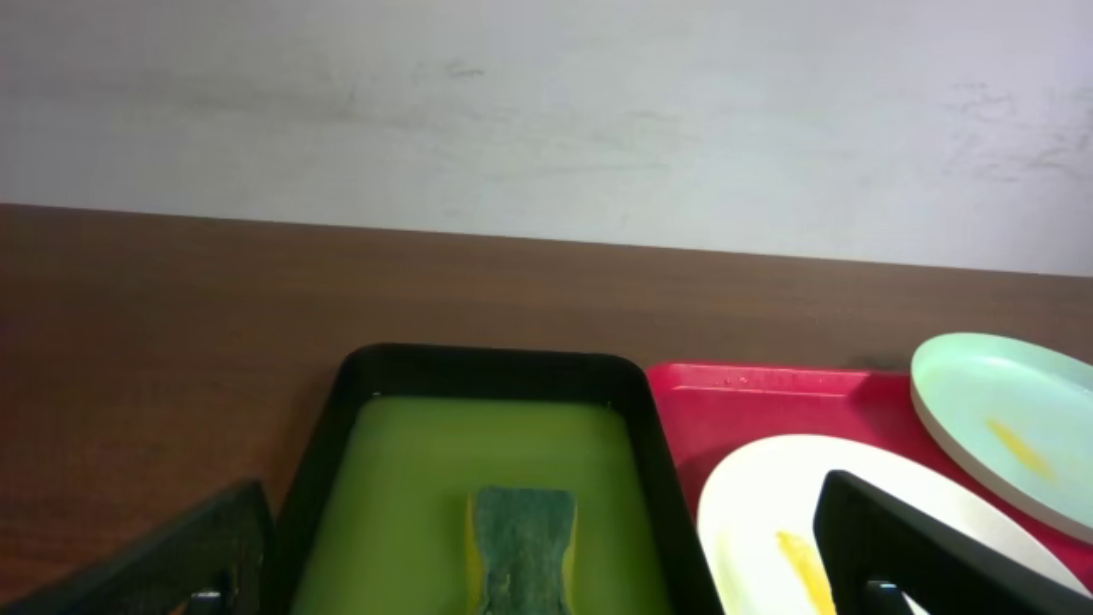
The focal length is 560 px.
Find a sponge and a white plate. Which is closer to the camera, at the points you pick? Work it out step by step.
Sponge: pixel (521, 520), depth ≈ 26.0 cm
White plate: pixel (760, 492), depth ≈ 31.8 cm
Comparison: 26.0 < 31.8
Closer to the camera: sponge
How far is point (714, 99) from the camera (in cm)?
56.3
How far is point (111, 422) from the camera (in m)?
0.324
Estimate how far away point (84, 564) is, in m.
0.249
